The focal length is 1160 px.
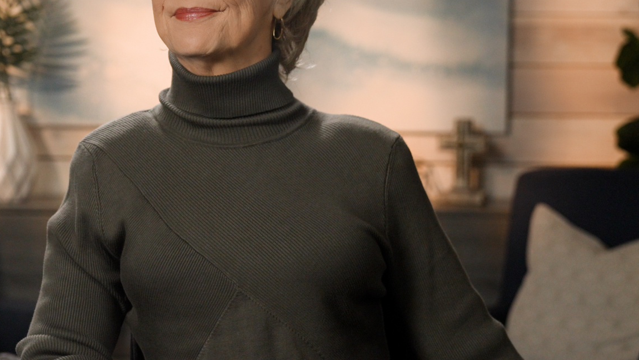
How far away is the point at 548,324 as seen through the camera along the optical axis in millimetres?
2863

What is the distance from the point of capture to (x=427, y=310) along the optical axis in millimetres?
1157

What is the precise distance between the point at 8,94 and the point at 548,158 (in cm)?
167

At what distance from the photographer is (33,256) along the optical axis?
325 cm

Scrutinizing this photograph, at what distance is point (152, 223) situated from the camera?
1116mm

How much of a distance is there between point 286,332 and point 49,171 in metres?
2.59

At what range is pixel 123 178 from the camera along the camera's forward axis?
1.14 metres

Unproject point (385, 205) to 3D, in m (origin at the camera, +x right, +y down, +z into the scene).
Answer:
(0.06, 0.02, 1.14)

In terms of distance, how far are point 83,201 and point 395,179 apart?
312 millimetres

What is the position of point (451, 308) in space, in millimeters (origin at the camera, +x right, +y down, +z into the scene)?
(130, 127, 1152)

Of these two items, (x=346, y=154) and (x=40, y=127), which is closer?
(x=346, y=154)

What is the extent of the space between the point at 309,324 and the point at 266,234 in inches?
3.7

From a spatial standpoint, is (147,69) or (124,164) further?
(147,69)

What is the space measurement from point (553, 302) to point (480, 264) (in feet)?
1.64

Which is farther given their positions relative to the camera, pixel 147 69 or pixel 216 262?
pixel 147 69

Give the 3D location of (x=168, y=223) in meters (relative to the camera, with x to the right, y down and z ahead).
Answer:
(-0.15, 0.04, 1.11)

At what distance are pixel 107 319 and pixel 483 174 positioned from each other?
262cm

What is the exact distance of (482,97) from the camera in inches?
142

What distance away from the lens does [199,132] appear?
1166 millimetres

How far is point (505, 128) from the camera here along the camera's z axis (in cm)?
364

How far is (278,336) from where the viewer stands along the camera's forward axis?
109cm
